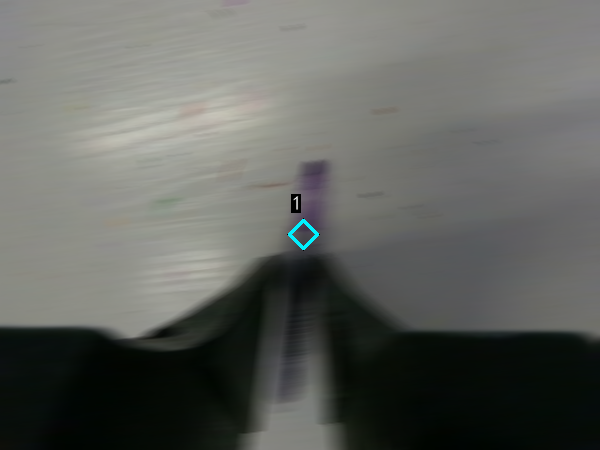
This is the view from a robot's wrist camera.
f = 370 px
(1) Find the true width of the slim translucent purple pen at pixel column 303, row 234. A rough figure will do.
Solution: around 0.01m
